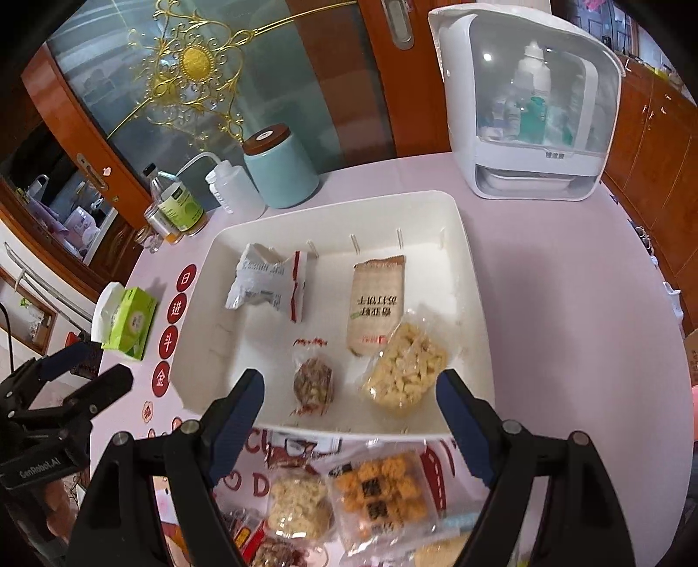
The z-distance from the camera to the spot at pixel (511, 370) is 23.7 centimetres.
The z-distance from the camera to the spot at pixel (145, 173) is 37.4 centimetres.
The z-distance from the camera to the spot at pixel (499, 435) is 6.6 centimetres.
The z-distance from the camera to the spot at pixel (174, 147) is 43.0 centimetres.
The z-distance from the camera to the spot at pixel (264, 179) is 40.4 centimetres.
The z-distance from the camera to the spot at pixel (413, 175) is 42.2 centimetres.
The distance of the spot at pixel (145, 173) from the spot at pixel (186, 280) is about 25.0 centimetres.
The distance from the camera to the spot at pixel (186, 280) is 44.8 centimetres.
